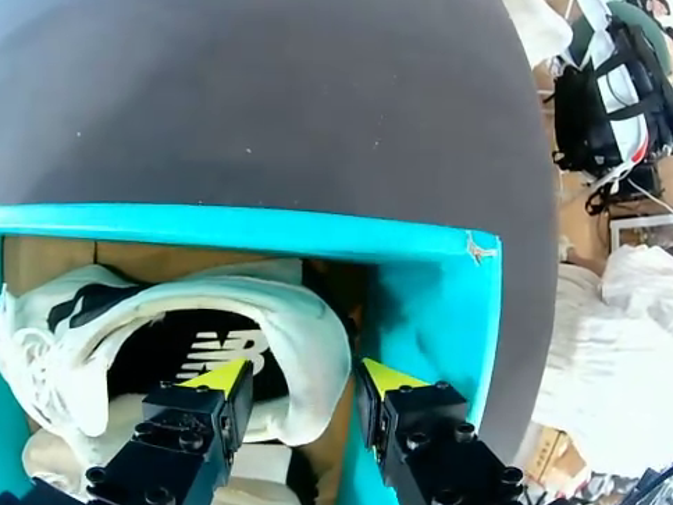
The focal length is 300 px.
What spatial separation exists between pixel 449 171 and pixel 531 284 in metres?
0.146

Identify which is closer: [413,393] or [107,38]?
[413,393]

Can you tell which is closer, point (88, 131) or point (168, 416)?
point (168, 416)

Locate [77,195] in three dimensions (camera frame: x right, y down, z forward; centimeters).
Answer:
(-21.8, -4.9, 17.4)

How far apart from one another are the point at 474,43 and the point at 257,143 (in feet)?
0.912

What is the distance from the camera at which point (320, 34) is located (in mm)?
216

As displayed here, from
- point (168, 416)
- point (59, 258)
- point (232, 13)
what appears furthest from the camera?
point (232, 13)

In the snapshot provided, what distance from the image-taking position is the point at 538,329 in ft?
0.844

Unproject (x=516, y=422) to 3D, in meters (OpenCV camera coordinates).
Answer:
(0.218, 0.197, 0.256)

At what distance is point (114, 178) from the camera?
18.2cm

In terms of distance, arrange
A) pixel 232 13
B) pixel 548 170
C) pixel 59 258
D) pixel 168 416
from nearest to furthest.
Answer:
pixel 168 416 < pixel 59 258 < pixel 232 13 < pixel 548 170

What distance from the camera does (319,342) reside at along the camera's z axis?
0.342 ft

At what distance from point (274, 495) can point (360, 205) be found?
222 millimetres

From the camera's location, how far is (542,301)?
258mm

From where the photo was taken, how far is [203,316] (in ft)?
0.507

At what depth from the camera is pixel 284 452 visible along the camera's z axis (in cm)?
18.8

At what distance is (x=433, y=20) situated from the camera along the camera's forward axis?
240mm

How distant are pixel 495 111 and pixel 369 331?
25.2 cm

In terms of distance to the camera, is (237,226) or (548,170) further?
(548,170)

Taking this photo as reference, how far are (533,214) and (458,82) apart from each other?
153 mm

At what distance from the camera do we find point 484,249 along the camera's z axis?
8.0 centimetres

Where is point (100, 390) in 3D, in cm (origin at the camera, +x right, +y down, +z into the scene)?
(-8.6, 5.3, 7.4)

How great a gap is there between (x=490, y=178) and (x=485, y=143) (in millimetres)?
35
